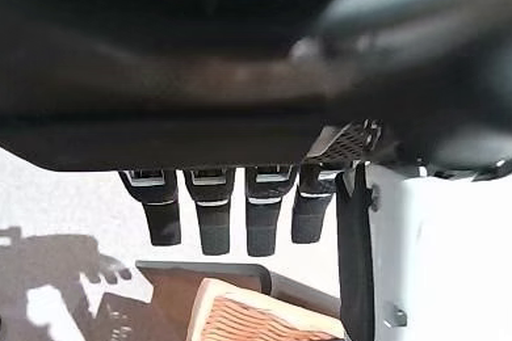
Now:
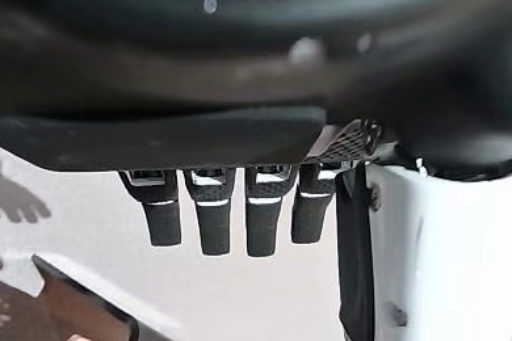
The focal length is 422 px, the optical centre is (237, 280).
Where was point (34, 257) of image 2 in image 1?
[137, 263]
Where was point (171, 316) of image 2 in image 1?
hidden
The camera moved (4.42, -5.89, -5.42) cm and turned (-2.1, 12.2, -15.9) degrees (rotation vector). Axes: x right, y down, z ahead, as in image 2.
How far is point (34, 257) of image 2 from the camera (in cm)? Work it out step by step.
Same point in image 1: (137, 263)
Lens distortion: small
Corrected for the turn = (137, 263) rotated by (2.1, -12.2, 15.9) degrees = (48, 204)
Disparity in y = 204 - 257 = -53 px
Pixels from centre = 204 - 280 = -76 px
Depth = (focal length · move down - pixels from centre · move ahead) / disparity = (422 · (-5.89) - (-76) · (-5.42)) / (-53) = (-2485.58 - 411.92) / (-53) = -2897.5 / (-53) = 54.7 cm
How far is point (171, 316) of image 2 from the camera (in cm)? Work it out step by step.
Same point in image 1: hidden, so can't triangulate
Estimated depth ≈ 70.0 cm
